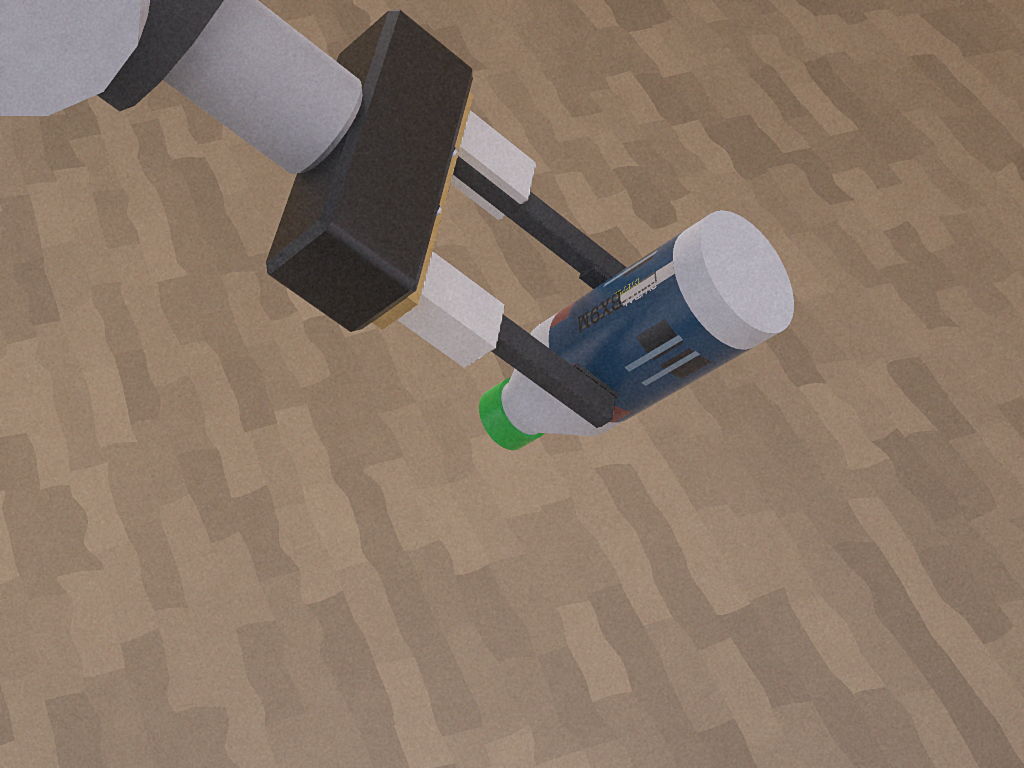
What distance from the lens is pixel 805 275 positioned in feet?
8.41

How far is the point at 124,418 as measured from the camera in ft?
7.73

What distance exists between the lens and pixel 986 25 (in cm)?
304.6

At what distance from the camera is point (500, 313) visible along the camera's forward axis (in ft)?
2.24

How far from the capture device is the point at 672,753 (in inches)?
77.42

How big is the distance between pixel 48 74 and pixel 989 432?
1.91 m

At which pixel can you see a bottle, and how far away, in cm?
[653,328], 69.5 cm

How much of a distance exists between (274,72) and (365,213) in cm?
6.1

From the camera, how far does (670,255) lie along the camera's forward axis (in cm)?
69.2

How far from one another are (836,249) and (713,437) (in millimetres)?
446

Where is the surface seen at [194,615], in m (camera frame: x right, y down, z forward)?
(-0.383, 0.279, 2.112)

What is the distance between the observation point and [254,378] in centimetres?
241.1

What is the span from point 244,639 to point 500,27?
1368mm

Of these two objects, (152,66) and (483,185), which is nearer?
(152,66)

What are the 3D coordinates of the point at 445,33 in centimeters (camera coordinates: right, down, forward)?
(-11.5, -60.7, 303.6)

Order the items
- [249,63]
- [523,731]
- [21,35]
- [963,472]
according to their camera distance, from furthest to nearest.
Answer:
[963,472], [523,731], [249,63], [21,35]

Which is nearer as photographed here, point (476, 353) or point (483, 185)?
point (476, 353)

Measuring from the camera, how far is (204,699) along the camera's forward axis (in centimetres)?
202.3
